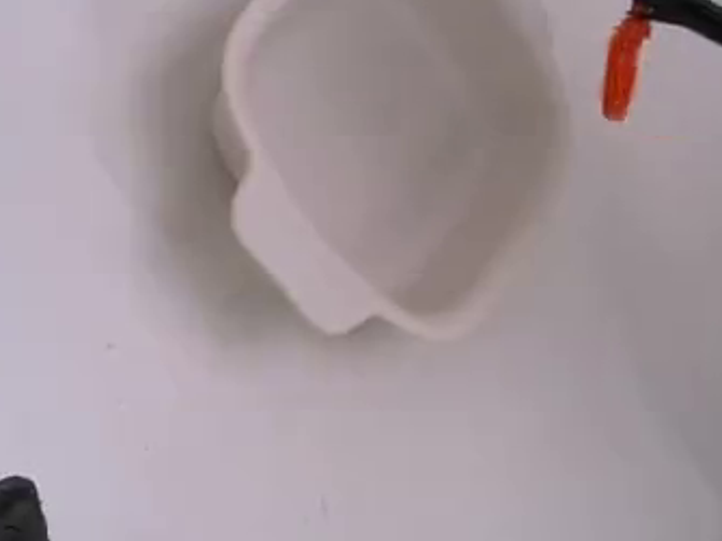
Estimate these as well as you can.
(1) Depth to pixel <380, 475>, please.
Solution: 322 millimeters from the camera.
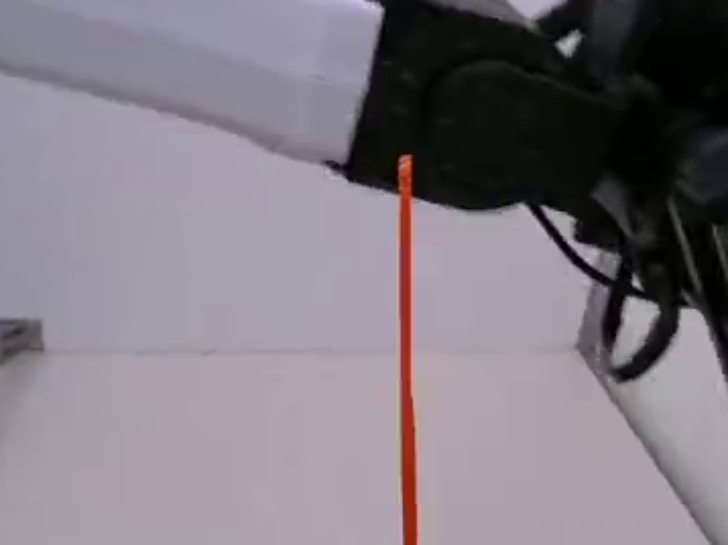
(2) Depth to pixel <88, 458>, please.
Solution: 719 millimeters from the camera.
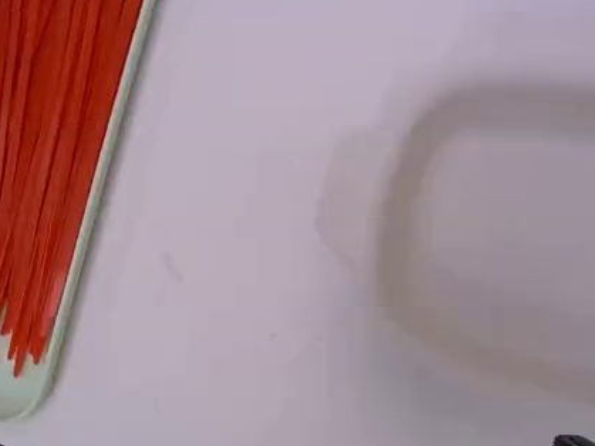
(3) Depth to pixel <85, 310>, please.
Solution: 325 millimeters from the camera.
